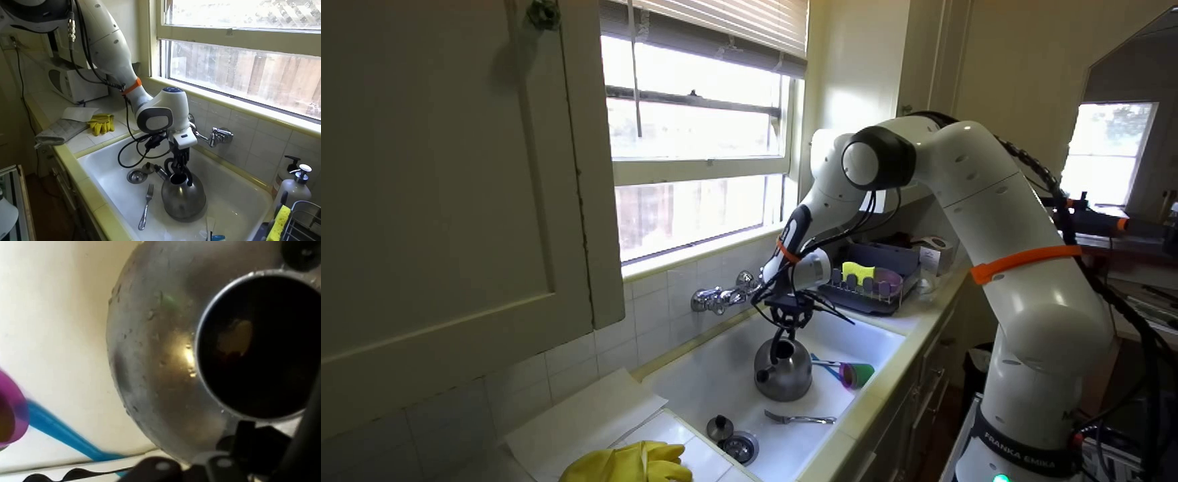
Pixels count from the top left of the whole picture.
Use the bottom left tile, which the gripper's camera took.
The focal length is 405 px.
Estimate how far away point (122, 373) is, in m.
0.214
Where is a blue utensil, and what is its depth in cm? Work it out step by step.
Location: (61, 432)
Edges: (28, 411), (112, 460)
Apparent size = √((112 - 28)² + (460 - 411)²) = 97 px
True size ≈ 9.3 cm
Distance = focal length · true size / apparent size = 405 · 9.3 / 97 = 38.8 cm
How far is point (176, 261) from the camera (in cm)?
19.9
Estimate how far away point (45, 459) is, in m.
0.403
